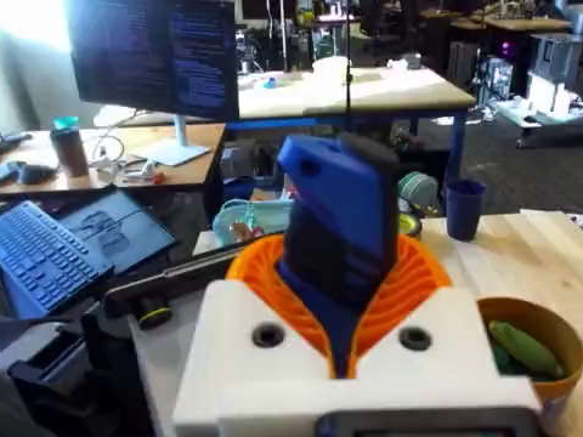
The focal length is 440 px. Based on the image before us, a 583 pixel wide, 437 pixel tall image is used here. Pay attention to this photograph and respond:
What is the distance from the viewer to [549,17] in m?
4.15

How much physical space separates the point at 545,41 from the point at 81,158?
4.01 m

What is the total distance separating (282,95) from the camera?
2477mm

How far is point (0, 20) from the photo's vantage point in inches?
122.04

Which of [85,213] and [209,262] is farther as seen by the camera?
[85,213]

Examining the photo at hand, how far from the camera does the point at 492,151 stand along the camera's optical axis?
3.58 m

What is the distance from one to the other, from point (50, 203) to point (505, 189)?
2.67 meters

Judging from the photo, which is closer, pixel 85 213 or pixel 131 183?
pixel 85 213

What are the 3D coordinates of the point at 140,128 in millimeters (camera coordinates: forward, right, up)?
(2028, -667, 403)

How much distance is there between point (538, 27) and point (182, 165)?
3928 mm

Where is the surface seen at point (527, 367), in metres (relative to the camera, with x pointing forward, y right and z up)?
(0.507, 0.279, -0.176)

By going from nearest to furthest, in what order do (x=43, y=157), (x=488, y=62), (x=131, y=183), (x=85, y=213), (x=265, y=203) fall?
(x=265, y=203) → (x=85, y=213) → (x=131, y=183) → (x=43, y=157) → (x=488, y=62)

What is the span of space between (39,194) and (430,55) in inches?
179.94

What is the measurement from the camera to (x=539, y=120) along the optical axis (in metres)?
3.81

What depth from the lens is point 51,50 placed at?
10.380 ft

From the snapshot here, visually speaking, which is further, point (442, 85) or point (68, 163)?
point (442, 85)

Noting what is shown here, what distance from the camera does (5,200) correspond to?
1.57 m

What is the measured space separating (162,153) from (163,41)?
0.42 metres

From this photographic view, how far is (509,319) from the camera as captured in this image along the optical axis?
1.821 ft

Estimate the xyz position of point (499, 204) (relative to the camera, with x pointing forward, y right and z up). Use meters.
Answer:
(2.774, 1.346, 0.090)

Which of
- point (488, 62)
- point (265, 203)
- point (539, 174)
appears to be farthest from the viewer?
point (488, 62)

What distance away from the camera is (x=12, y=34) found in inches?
123.78

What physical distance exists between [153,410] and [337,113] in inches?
82.06
